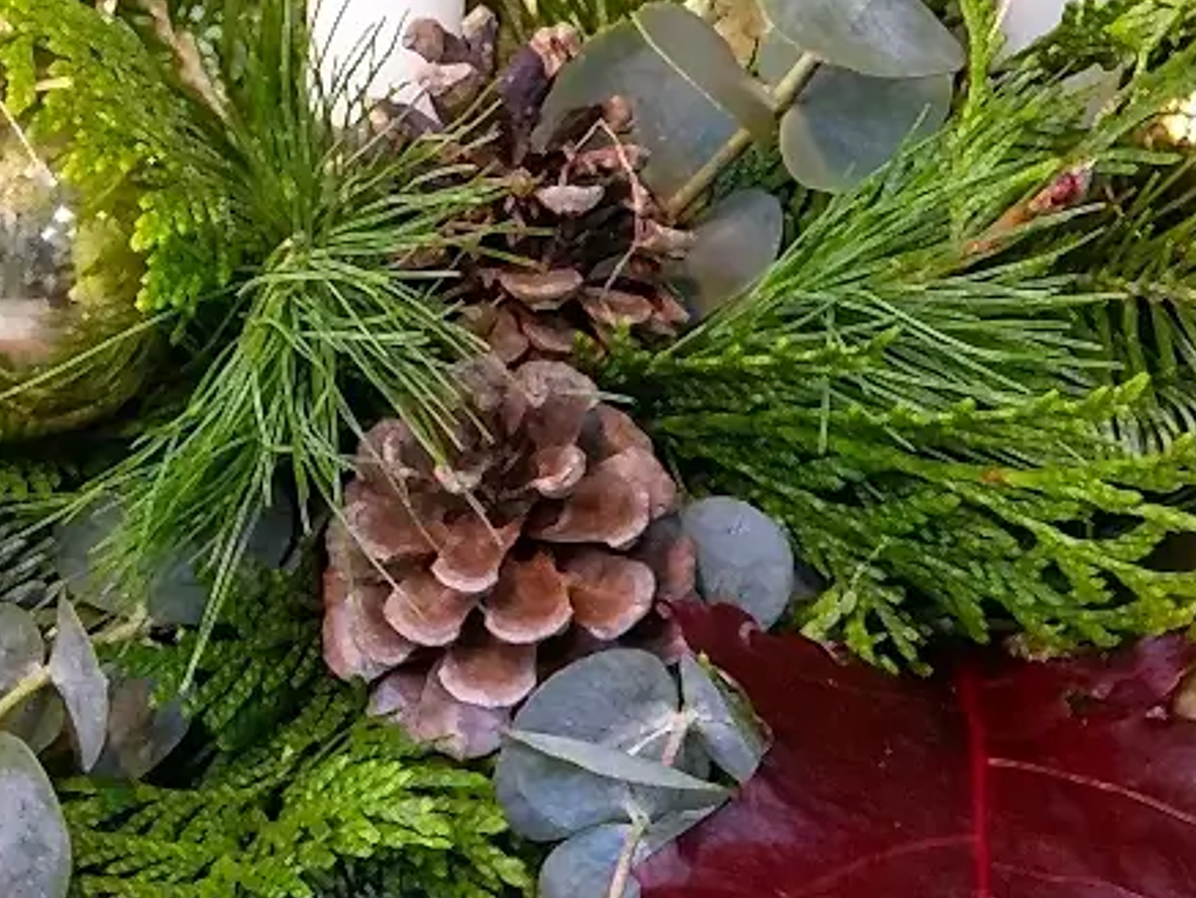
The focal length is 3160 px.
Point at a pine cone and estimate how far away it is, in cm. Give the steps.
Location: (499, 554)
Endpoints: (362, 680), (633, 422)
Span in the image = √((633 − 362)² + (680 − 422)²) = 374 px
Actual span ≈ 5.4 cm
Depth = focal length × actual span / span in the image = 3160 × 5.4 / 374 = 45.6 cm
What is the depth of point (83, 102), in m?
0.461
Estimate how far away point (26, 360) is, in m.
0.480
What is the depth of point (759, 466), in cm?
49.1
